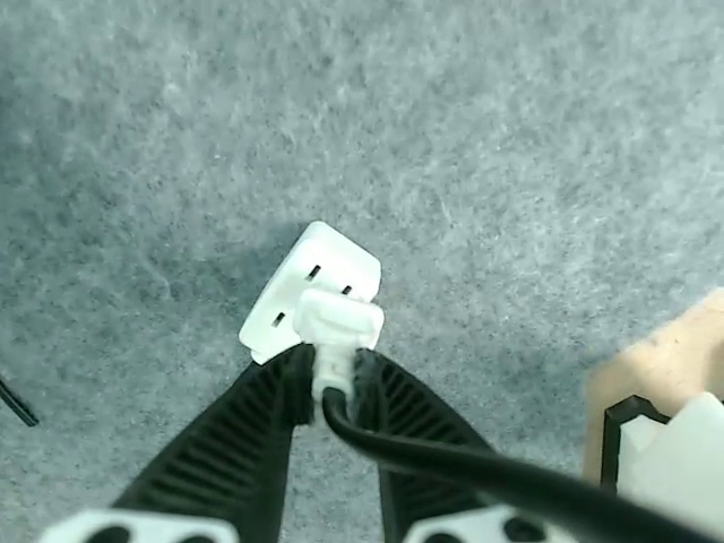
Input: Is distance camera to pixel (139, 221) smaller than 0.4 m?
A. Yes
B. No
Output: A
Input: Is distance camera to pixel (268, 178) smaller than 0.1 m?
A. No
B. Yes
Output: A
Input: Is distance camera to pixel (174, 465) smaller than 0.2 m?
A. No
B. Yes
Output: B
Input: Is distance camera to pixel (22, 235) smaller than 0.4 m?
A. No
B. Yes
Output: B
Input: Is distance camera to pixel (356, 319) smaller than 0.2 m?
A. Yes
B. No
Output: A
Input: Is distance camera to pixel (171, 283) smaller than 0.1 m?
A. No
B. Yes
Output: A
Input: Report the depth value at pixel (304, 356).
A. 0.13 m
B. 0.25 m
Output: A
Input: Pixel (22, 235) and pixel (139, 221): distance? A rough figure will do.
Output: 0.04 m
